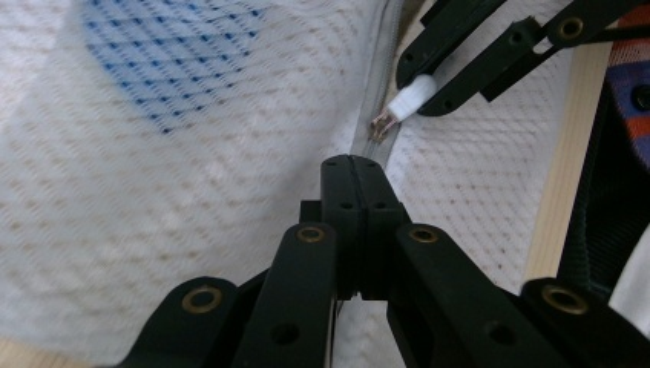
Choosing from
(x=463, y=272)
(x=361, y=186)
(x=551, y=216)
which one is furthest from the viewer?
(x=551, y=216)

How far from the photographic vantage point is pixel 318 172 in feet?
0.405

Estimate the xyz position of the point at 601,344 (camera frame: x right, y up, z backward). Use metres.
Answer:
(0.040, -0.023, -0.048)

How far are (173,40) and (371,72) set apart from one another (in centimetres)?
7.4

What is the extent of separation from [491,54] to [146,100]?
11.0cm

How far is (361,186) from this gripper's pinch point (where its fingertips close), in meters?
0.027

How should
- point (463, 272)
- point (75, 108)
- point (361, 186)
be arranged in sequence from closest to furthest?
point (463, 272)
point (361, 186)
point (75, 108)

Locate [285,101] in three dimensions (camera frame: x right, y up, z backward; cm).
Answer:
(-1.4, 2.9, -11.8)

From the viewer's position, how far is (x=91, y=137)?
0.105 meters

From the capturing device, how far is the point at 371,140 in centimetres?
13.2

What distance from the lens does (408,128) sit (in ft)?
0.446

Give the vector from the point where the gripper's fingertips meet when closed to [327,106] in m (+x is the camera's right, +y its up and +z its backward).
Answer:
(-0.009, 0.031, -0.012)

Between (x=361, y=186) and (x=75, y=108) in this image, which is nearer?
(x=361, y=186)

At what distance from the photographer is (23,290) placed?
0.311ft

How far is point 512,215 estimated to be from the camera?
0.470ft

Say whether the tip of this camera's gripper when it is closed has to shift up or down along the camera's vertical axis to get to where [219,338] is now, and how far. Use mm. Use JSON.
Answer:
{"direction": "down", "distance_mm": 22}

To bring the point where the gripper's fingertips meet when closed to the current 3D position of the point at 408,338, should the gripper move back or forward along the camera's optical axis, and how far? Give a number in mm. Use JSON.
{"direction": "back", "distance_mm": 44}

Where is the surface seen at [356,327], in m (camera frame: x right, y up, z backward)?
(0.011, -0.050, -0.116)

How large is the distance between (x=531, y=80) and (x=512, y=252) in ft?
0.275

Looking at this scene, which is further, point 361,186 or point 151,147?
point 151,147

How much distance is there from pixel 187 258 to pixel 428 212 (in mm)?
90

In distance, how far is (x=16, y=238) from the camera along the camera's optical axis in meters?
0.096

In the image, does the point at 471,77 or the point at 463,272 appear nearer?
the point at 463,272

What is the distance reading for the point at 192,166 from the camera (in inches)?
4.38

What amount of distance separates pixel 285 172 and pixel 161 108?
4.7cm

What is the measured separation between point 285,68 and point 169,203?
61 millimetres

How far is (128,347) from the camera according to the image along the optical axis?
9.9cm
